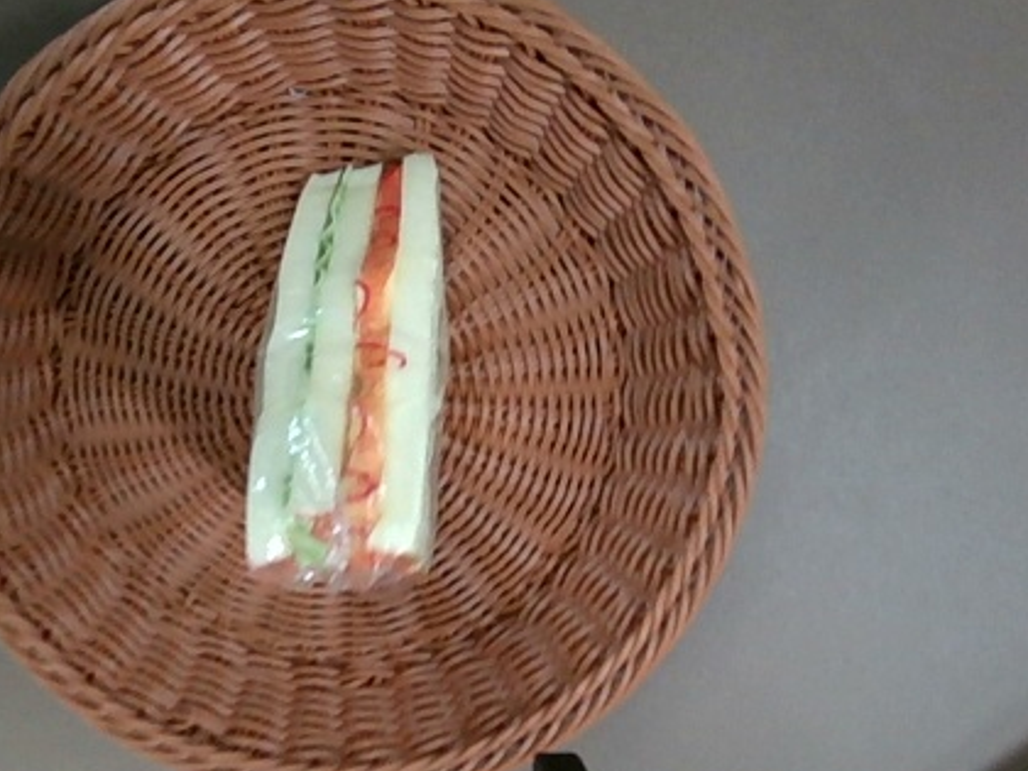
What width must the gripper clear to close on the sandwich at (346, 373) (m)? 0.055 m.
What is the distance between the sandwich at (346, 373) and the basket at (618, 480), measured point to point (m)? 0.136 m.
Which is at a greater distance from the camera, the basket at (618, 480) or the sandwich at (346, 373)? The basket.
